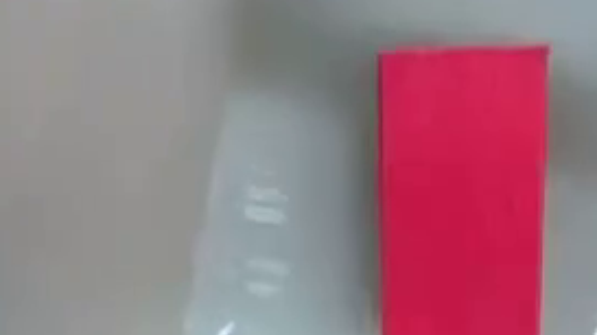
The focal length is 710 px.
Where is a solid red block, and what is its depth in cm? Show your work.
Position in the image: (464, 97)
Endpoints: (381, 206), (543, 206)
Size in pixels = 543 - 381 = 162 px
Physical size ≈ 2.9 cm
Distance = focal length * physical size / size in pixels = 710 * 2.9 / 162 = 12.7 cm
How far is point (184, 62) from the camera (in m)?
0.130
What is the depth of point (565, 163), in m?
0.147
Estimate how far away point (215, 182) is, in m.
0.156
